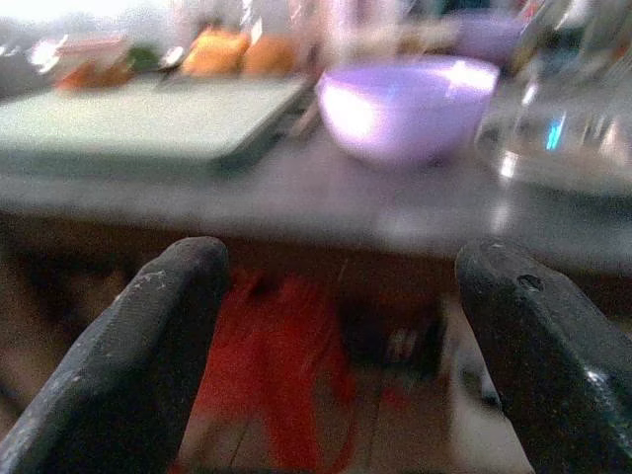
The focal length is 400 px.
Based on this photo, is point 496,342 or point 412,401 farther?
point 412,401

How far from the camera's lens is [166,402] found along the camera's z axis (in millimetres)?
65

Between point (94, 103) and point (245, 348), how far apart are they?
35.9 centimetres

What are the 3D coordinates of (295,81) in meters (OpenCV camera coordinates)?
(-0.032, -0.204, 0.524)

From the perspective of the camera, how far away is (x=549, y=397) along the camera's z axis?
64 mm

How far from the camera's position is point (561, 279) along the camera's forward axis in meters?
0.07

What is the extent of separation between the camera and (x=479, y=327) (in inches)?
3.50

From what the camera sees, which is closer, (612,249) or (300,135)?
(612,249)

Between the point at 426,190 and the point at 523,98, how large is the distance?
297mm

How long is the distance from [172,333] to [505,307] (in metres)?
0.06

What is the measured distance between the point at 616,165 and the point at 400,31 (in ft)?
1.15

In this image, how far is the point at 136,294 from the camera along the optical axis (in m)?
0.07

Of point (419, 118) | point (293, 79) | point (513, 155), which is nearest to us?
point (419, 118)

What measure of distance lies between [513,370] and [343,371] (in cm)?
76.7

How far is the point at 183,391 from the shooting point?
72mm

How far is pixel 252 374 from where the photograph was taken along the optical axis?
529mm

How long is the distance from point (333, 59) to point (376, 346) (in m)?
0.65

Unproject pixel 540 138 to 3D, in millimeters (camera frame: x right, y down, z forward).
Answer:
(182, -81, 329)

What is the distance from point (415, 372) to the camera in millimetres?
941

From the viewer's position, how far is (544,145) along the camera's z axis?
1.075ft

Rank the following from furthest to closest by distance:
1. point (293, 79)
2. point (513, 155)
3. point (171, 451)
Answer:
point (293, 79) > point (513, 155) > point (171, 451)

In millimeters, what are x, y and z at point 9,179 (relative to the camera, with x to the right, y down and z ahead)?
(-283, -53, 362)

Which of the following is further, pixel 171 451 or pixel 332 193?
pixel 332 193
